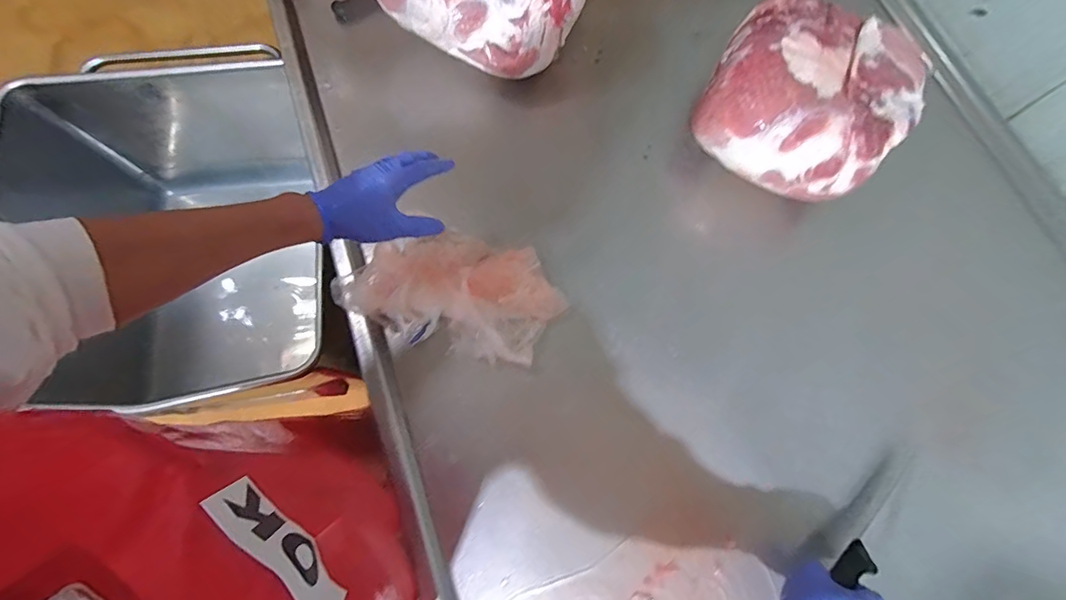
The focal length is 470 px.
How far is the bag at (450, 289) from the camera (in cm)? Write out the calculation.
Edges: (374, 248), (565, 308)
True span ≈ 28.8 cm
Span in pixels = √((565 - 374)² + (308 - 248)²) = 200 px
Distance from the camera = focal length · true span / span in pixels = 470 · 28.8 / 200 = 67.7 cm
